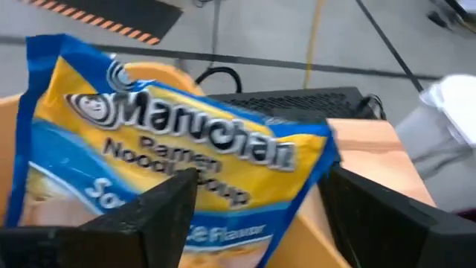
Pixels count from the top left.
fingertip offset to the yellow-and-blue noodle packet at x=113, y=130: 0.064 meters to the left / 0.022 meters up / 0.000 meters forward.
